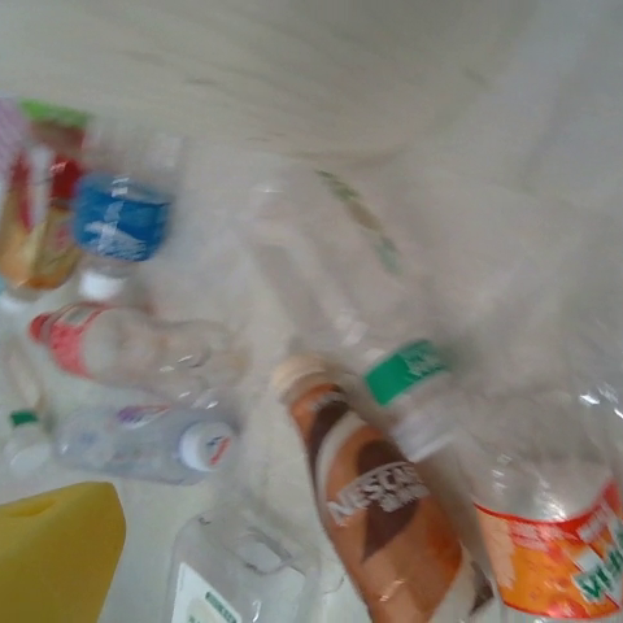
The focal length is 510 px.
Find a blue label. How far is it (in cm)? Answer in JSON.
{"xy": [120, 221], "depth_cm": 36.0}
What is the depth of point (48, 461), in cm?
53.2
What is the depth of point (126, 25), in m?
0.136
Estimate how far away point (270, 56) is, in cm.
17.1
